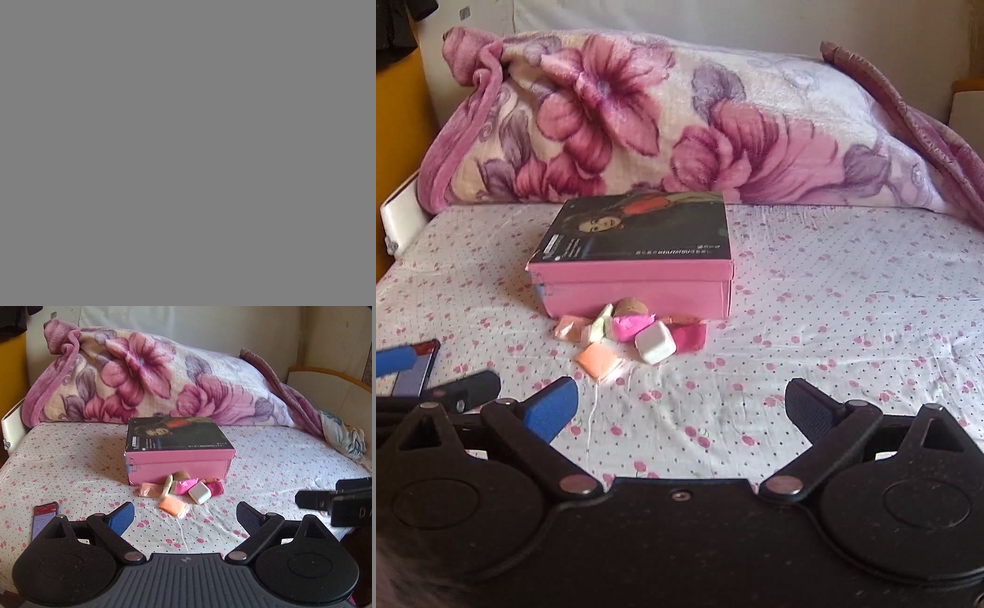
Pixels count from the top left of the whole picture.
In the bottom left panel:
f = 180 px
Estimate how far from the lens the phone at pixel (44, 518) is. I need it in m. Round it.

approx. 0.31 meters

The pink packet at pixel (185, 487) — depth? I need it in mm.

approx. 447 millimeters

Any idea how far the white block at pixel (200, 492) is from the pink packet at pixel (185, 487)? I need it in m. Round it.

approx. 0.04 meters

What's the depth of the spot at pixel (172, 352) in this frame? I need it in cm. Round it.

approx. 73 centimeters

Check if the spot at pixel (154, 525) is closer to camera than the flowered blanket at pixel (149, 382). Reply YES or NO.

YES

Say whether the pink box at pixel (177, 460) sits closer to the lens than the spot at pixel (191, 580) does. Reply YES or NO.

NO

